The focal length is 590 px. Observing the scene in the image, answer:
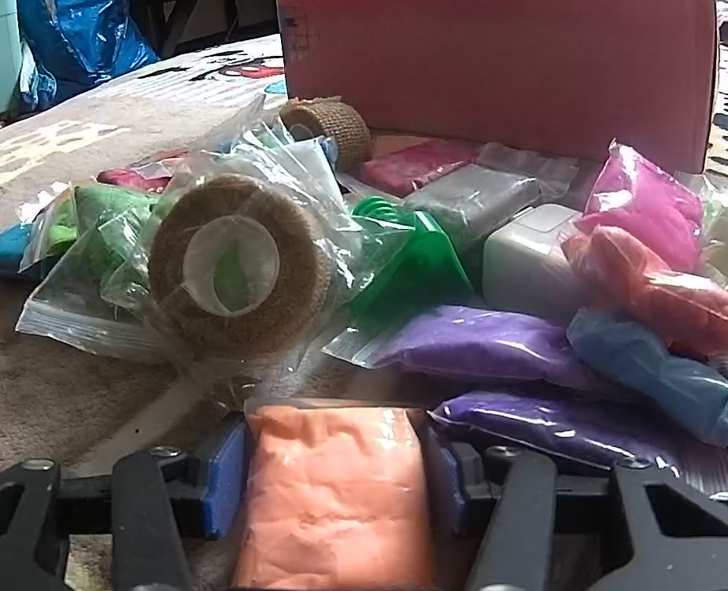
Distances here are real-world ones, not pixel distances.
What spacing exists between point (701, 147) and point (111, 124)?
438 millimetres

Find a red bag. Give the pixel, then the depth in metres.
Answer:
(667, 289), 0.125 metres

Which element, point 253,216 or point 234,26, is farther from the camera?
point 234,26

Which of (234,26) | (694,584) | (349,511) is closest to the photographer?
(694,584)

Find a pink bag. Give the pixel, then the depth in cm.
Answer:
(643, 203), 17.2 cm

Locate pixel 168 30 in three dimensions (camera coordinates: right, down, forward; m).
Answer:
(-0.493, -0.679, 1.329)

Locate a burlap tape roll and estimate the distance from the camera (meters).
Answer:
(234, 274), 0.157 meters

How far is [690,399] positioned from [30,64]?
1.309m

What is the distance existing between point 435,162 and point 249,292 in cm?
13.0

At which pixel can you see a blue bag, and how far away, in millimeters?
(651,368), 125 millimeters

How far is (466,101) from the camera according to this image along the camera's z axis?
0.331 meters

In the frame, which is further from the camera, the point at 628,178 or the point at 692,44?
the point at 692,44

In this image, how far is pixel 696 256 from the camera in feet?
0.553

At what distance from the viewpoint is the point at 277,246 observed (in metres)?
0.157

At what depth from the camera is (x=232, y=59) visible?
0.658 meters

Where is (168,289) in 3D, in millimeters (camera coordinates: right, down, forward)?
(-55, -2, 159)

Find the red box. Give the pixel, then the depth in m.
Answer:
(501,53), 0.301 m

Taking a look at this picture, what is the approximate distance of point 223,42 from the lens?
6.562 ft

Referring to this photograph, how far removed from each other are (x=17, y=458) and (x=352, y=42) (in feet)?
1.000

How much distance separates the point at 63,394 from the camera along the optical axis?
0.566 feet

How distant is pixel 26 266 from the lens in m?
0.208

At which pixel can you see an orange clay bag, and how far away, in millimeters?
(336, 494), 109 millimeters

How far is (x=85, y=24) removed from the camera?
1091mm
